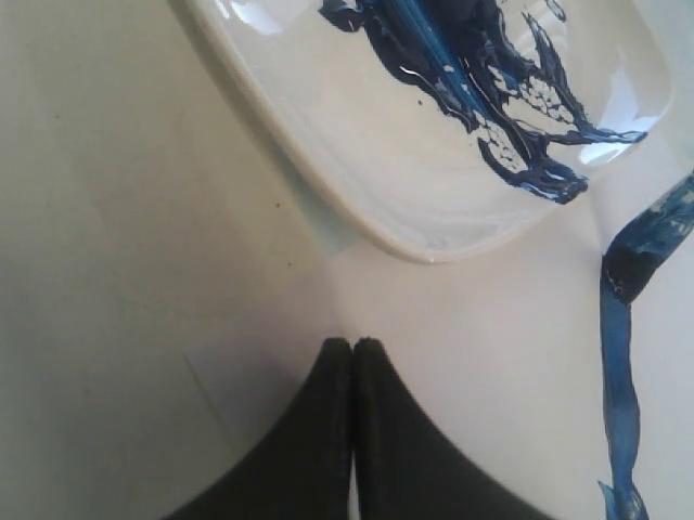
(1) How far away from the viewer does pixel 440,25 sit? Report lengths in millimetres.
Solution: Roughly 185 millimetres from the viewpoint.
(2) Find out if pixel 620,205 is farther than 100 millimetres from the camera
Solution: yes
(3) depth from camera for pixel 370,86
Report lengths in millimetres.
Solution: Around 159 millimetres.
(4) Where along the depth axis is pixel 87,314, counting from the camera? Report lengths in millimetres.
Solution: It's 103 millimetres away.
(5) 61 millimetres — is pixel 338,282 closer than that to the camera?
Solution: no
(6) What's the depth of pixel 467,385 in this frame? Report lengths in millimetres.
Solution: It's roughly 159 millimetres from the lens.
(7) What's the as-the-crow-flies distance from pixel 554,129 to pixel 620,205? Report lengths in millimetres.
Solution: Estimated: 71 millimetres.
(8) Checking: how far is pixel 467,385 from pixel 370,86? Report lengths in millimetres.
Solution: Around 93 millimetres, point to point.
